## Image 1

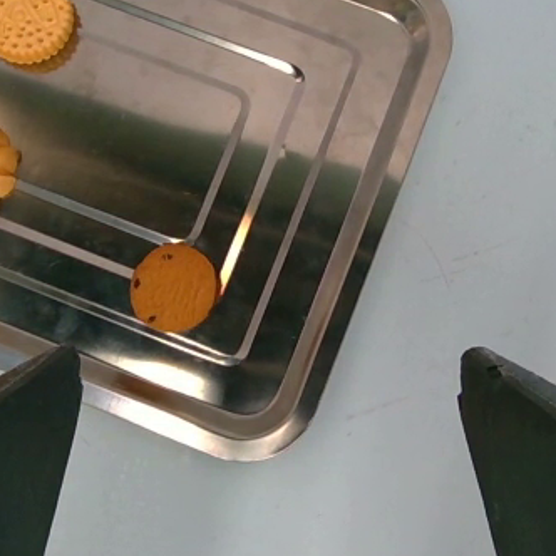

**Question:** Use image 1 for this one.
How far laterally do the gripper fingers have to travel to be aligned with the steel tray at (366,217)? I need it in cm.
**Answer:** right by 4.7

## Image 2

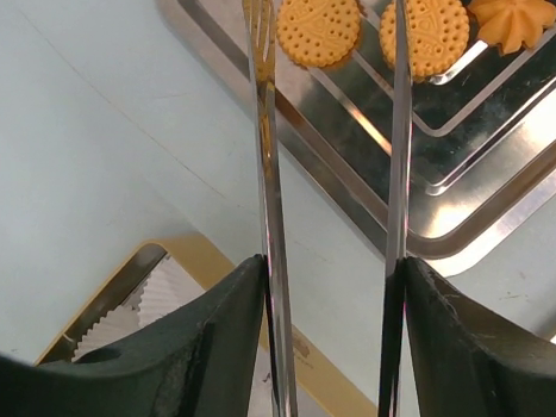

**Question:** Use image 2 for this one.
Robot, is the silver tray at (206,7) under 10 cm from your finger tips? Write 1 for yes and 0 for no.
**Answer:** 0

